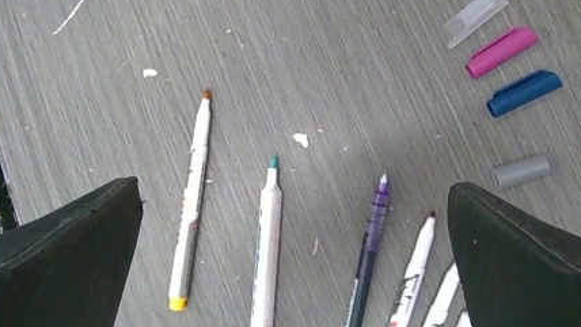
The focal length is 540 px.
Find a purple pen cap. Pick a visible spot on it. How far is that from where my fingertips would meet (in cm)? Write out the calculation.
Where the fingertips would meet: at (291, 192), depth ~ 14.9 cm
Purple pen cap: at (507, 46), depth ~ 30.8 cm
Ahead = object depth - fingertip depth = 30.8 - 14.9 = 15.9 cm
Right of the fingertips ~ 12.3 cm
Down from the fingertips ~ -6.5 cm
Total distance = sqrt(ahead**2 + right**2 + down**2) = sqrt(15.9**2 + 12.3**2 + (-6.5)**2) = 21.1 cm
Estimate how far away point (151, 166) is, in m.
0.34
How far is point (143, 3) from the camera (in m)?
0.35
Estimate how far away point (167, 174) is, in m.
0.34
